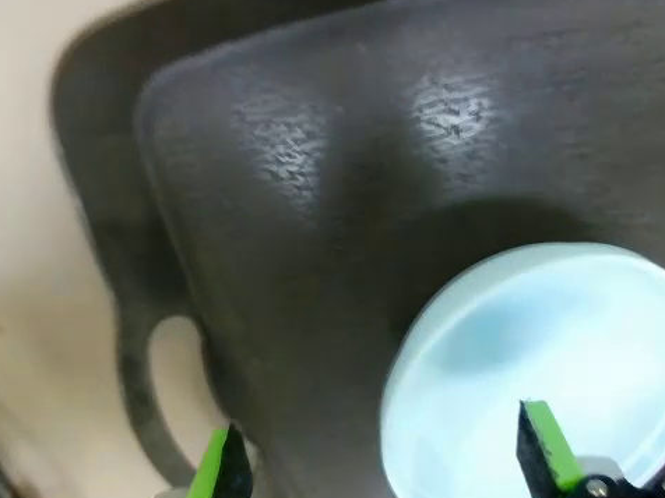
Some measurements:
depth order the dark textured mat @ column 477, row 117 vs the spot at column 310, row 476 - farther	spot at column 310, row 476
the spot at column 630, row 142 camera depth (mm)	162
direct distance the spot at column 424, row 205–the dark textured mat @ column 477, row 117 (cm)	3.5
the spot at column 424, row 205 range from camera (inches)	6.8
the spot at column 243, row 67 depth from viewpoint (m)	0.157
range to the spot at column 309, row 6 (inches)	5.7
